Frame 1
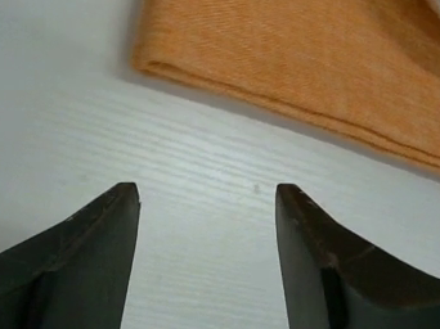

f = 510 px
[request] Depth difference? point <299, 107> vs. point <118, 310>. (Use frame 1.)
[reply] around 5.2 in
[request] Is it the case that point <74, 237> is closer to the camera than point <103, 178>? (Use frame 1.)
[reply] yes
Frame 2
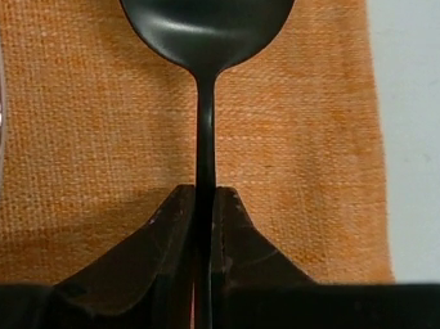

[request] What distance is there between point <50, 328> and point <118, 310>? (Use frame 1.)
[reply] around 2.0 in
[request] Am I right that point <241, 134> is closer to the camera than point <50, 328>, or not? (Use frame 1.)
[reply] no
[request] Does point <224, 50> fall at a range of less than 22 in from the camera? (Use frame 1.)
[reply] yes
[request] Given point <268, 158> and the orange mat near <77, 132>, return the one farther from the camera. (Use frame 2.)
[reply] point <268, 158>
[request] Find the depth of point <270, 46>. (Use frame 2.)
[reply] around 7.1 in
